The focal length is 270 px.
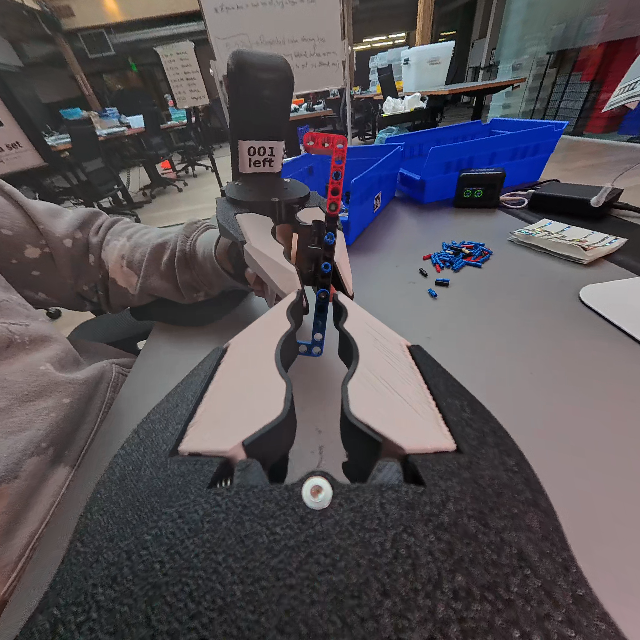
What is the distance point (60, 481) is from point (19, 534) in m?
0.034

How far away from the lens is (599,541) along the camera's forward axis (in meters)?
0.145

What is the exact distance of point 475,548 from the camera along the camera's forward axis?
0.147 ft

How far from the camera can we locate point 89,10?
4.598m

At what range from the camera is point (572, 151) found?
10.465 ft

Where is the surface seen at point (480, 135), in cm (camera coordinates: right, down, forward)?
(40.8, -46.9, 68.2)

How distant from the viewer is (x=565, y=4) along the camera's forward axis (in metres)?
3.447

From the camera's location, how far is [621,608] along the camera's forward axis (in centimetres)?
12.6

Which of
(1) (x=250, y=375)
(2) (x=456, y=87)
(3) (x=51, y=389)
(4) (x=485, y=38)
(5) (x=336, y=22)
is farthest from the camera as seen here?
(4) (x=485, y=38)

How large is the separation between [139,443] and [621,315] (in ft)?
1.268

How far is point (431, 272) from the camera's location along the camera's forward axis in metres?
0.363

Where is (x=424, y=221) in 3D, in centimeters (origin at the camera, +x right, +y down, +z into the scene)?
(19.1, -18.0, 49.1)

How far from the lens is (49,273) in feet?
1.040

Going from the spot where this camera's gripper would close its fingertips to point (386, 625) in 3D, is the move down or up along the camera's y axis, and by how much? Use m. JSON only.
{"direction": "down", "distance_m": 0.057}

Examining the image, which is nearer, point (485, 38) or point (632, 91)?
point (632, 91)

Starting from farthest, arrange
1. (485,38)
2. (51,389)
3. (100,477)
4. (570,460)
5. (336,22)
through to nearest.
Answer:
(485,38)
(336,22)
(51,389)
(100,477)
(570,460)

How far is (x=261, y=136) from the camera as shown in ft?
0.705

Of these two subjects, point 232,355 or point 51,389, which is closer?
point 232,355

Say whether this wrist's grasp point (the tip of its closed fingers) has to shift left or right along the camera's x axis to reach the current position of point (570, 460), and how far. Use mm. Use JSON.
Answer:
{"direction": "right", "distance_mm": 163}

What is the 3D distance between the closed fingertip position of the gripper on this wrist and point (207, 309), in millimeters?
240

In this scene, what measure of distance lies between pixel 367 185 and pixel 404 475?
0.457m

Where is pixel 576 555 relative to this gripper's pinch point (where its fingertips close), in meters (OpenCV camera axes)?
(0.135, 0.139, -0.011)

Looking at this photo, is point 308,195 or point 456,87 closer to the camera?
point 308,195

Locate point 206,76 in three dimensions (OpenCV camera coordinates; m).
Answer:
(-0.774, -1.668, 1.837)

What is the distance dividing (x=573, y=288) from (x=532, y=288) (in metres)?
0.039

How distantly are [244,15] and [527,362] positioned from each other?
2.565 metres

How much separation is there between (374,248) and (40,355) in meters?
0.420
